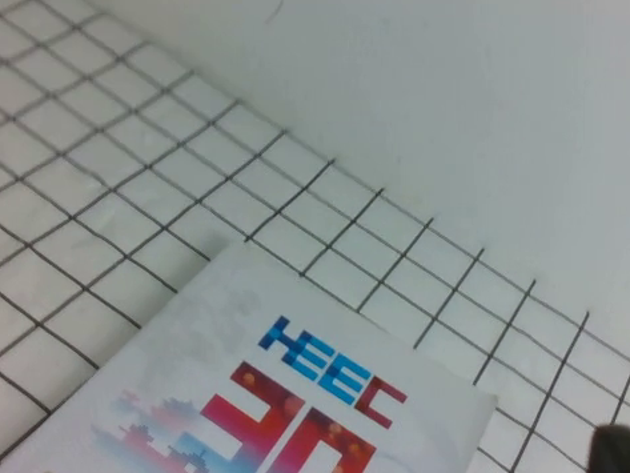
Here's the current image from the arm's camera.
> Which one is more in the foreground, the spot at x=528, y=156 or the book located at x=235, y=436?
the book located at x=235, y=436
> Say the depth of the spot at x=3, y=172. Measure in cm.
53.5 cm
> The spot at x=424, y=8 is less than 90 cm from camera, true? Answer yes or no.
yes
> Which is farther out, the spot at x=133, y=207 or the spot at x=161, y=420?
the spot at x=133, y=207
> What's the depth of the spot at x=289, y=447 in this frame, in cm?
46.2 cm
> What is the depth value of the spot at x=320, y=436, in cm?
47.2 cm
